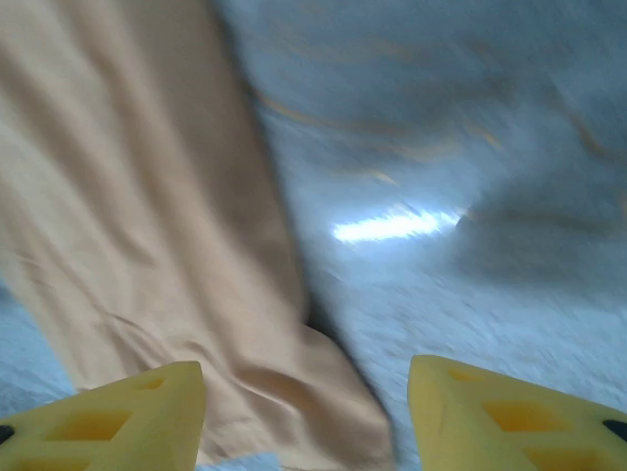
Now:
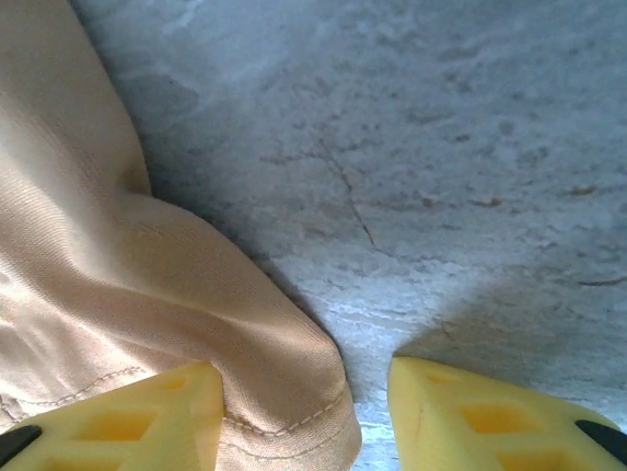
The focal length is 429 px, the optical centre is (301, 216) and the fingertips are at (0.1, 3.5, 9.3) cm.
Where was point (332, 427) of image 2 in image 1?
out of view
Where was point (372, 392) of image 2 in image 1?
[412, 457]
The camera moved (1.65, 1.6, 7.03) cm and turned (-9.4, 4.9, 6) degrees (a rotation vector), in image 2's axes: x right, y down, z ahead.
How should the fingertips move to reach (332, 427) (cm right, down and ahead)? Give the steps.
Same point in image 1: out of view, so can't triangulate
Depth ≈ 9.5 cm
Right of the camera = (x - centre x) × depth / focal length = (332 - 301) × 9.5 / 429 = 0.7 cm
Down from the camera = (y - centre y) × depth / focal length = (427 - 216) × 9.5 / 429 = 4.7 cm
Offset = (right, down, depth) - fingertips = (0.7, 4.7, 9.5) - (0.1, 3.5, 9.3) = (0.6, 1.2, 0.2) cm
Between the fingers? maybe
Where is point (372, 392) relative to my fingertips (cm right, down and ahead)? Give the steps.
Same point in image 1: (412, 457)
Lens distortion: small, but the parallax is too slight for a reliable depth
Depth ≈ 10.1 cm
Right of the camera = (x - centre x) × depth / focal length = (372 - 301) × 10.1 / 429 = 1.7 cm
Down from the camera = (y - centre y) × depth / focal length = (392 - 216) × 10.1 / 429 = 4.1 cm
Offset = (right, down, depth) - fingertips = (1.7, 4.1, 10.1) - (0.1, 3.5, 9.3) = (1.6, 0.6, 0.8) cm
Between the fingers? yes
